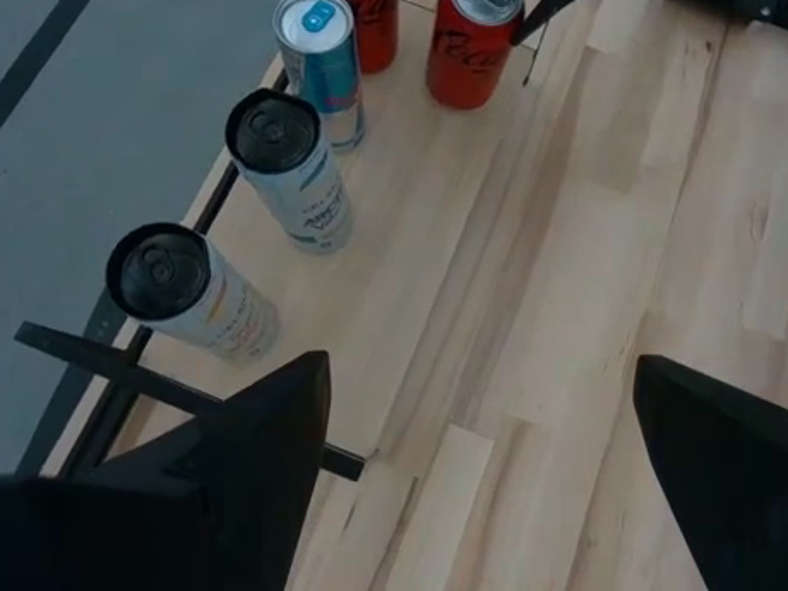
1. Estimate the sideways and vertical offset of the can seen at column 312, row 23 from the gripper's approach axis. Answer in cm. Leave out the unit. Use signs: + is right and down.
(-10.0, -9.6)
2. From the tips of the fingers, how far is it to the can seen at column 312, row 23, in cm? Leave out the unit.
33.6
